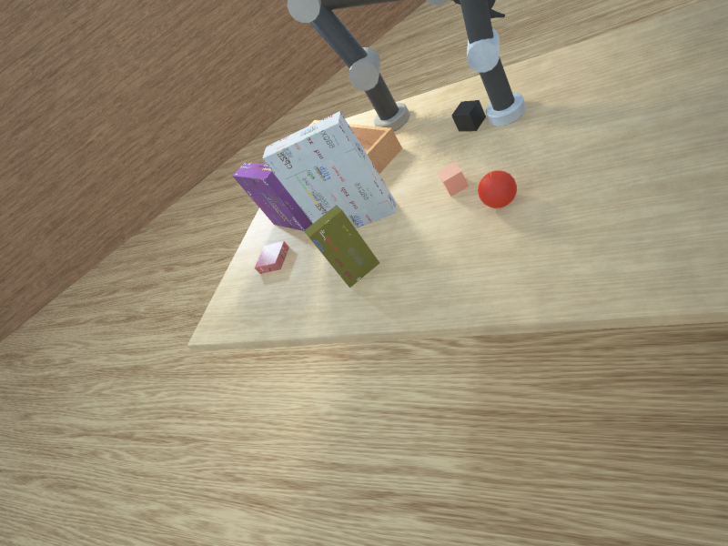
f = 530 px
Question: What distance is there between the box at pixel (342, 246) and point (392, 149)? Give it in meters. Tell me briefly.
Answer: roughly 0.47 metres

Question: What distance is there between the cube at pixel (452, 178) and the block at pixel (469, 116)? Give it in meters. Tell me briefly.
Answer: roughly 0.24 metres

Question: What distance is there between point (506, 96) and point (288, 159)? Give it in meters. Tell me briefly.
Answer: roughly 0.57 metres

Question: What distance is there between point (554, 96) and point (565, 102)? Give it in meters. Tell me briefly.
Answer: roughly 0.05 metres

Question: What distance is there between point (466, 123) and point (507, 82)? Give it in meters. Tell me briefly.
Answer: roughly 0.15 metres

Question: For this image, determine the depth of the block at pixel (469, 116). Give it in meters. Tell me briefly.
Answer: 1.40 metres, roughly.

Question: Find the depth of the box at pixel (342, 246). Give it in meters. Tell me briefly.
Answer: Depth: 1.20 metres.

